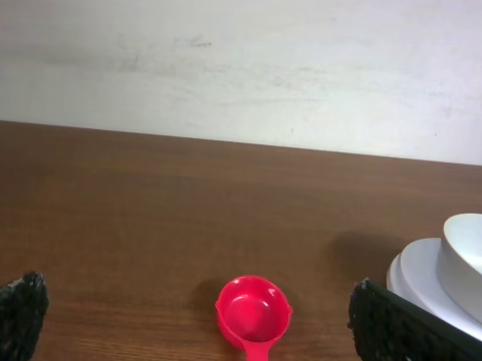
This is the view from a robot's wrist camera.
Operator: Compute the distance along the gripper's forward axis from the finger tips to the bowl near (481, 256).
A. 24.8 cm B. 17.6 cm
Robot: B
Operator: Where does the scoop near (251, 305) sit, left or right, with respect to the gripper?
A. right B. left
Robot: A
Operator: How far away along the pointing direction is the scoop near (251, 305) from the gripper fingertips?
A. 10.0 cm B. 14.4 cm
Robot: B
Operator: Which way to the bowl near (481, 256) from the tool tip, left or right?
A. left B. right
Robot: B
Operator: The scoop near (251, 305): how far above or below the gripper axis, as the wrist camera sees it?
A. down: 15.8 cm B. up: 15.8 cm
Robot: A
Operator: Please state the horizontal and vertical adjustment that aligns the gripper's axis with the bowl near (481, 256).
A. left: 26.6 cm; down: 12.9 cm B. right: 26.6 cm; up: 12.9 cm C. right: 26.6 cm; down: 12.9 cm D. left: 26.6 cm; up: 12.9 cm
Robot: C
